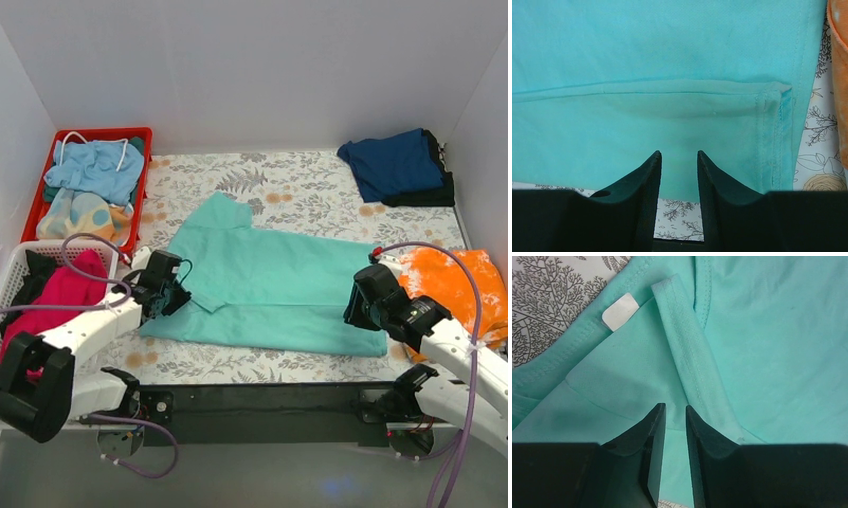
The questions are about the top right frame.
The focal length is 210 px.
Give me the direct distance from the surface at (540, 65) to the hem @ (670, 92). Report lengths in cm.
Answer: Roughly 14.9 cm.
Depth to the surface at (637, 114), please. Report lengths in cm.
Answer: 21.3 cm, roughly.
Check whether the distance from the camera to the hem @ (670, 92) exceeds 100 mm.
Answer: Yes
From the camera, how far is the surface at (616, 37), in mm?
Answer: Its depth is about 197 mm.
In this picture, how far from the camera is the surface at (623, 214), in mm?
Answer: I'd say 52 mm.
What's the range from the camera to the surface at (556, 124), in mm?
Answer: Depth: 240 mm.
